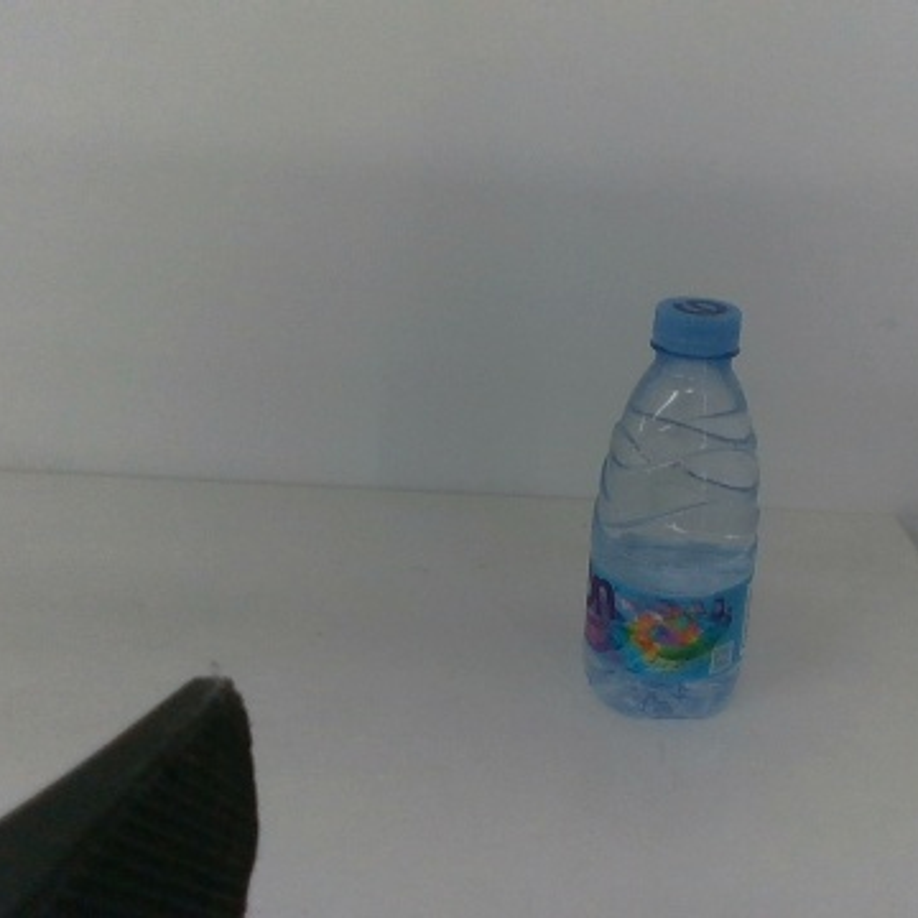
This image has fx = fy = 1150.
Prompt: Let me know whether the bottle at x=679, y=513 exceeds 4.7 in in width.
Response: Nope.

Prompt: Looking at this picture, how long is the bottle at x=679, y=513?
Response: 6.5 in.

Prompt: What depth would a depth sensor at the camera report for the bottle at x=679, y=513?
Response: 17.2 in.

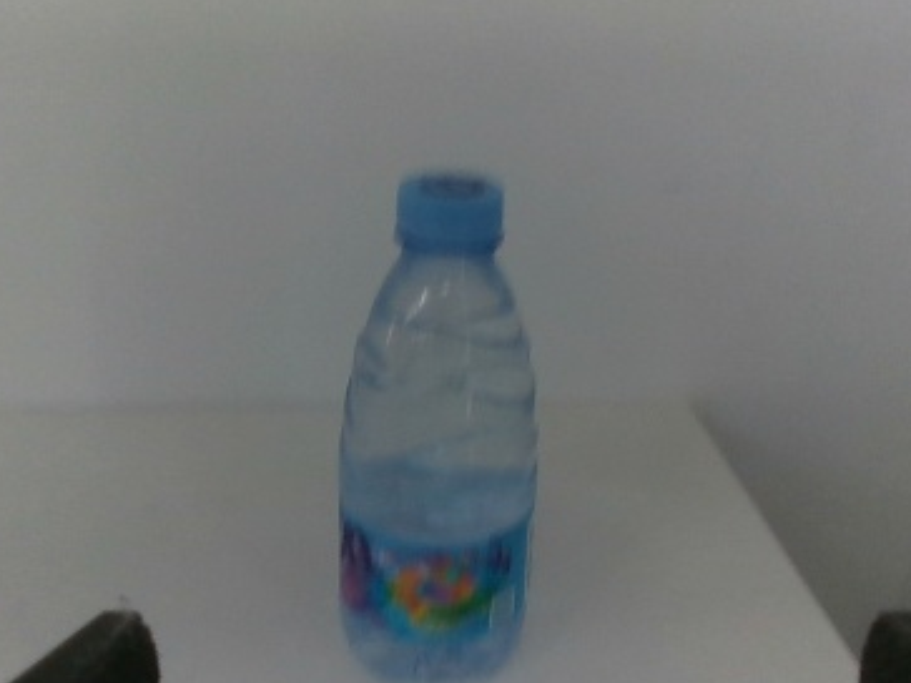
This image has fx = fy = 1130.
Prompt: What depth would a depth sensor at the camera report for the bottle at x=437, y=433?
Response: 13.7 in.

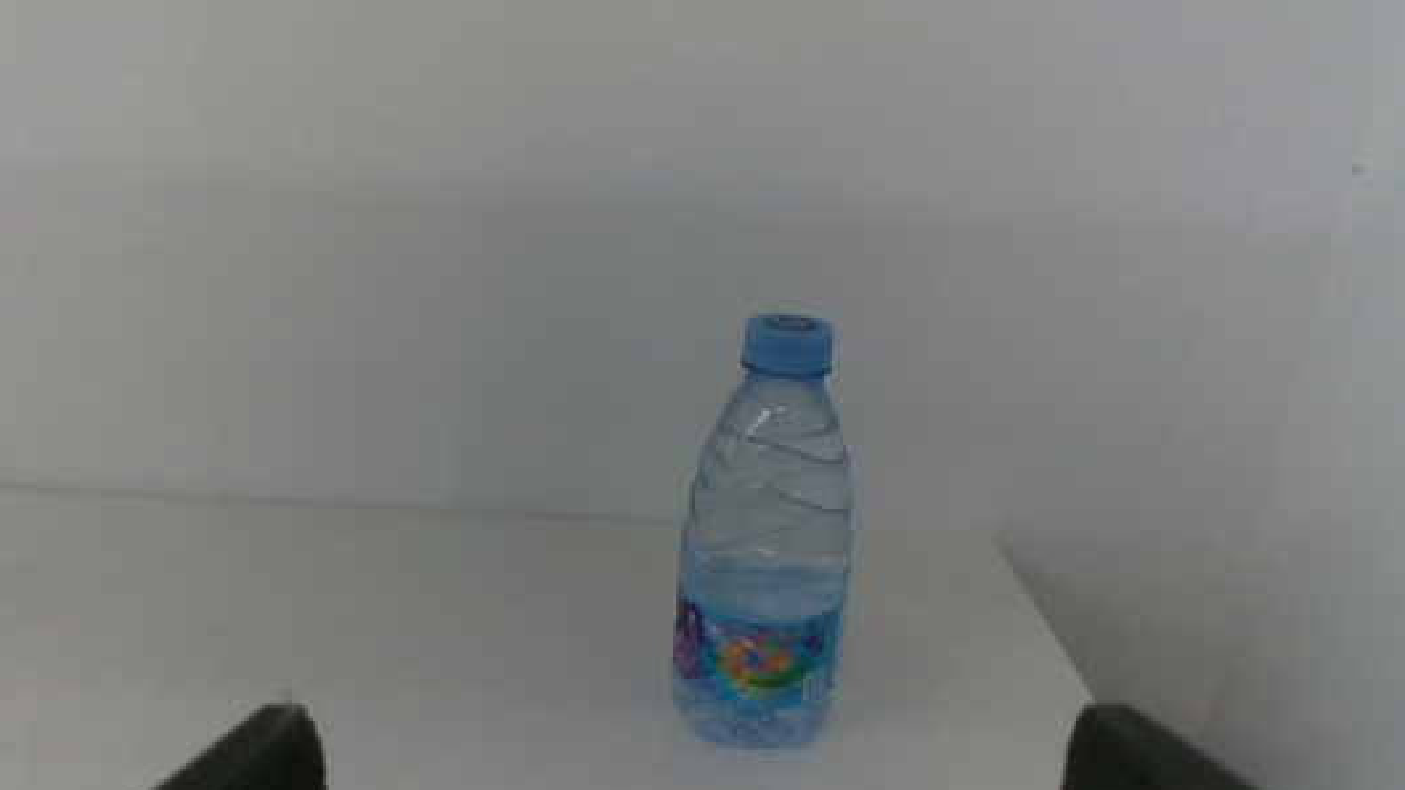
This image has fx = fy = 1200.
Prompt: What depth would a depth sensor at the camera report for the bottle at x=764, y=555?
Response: 17.2 in.

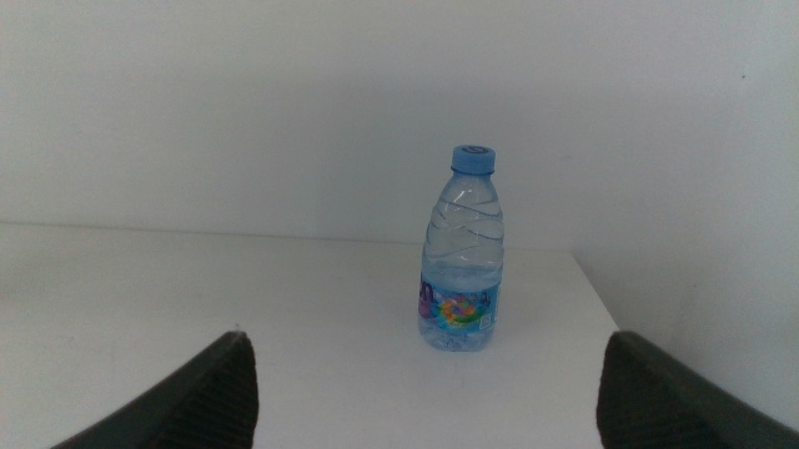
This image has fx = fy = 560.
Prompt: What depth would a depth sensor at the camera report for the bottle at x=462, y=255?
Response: 17.2 in.

